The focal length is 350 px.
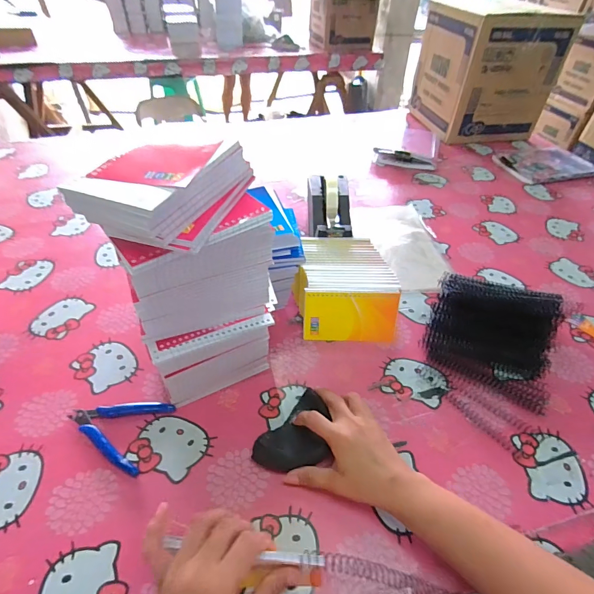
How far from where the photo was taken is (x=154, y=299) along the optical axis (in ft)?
1.092

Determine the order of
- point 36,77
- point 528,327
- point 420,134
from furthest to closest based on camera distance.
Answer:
point 36,77
point 420,134
point 528,327

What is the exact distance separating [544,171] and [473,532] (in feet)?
3.025

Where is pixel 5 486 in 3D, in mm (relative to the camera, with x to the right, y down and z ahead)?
(-313, 204, 377)

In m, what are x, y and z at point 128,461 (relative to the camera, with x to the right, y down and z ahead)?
(-0.190, 0.186, 0.393)

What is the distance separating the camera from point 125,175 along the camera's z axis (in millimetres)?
280

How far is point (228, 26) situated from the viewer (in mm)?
1884

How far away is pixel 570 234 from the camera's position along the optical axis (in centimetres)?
72.4

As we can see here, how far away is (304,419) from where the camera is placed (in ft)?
1.264

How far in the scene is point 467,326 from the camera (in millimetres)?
512

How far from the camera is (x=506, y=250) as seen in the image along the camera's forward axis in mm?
685

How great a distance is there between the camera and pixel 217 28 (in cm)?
190.8

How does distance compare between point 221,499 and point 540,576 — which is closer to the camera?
point 540,576

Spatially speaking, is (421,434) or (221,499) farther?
(421,434)

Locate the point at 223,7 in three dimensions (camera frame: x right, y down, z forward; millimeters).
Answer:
(-366, -1448, 1844)

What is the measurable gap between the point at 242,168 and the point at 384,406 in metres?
0.328

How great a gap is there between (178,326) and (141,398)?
0.493 feet

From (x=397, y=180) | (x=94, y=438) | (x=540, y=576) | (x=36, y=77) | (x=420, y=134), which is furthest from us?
(x=36, y=77)

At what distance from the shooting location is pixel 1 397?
0.453 m

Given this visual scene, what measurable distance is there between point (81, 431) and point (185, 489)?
148mm

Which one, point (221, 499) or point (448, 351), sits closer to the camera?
point (221, 499)

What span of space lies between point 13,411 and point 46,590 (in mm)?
213

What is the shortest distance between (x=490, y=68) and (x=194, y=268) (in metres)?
1.002
